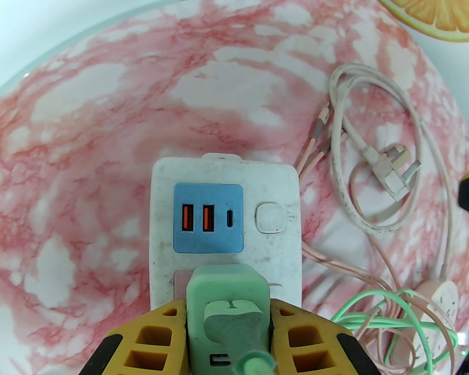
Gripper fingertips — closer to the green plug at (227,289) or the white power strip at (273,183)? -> The green plug.
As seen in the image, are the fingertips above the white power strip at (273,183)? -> No.
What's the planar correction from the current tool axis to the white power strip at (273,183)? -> Right: 3.1 cm, up: 2.7 cm.
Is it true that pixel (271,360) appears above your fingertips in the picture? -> No.
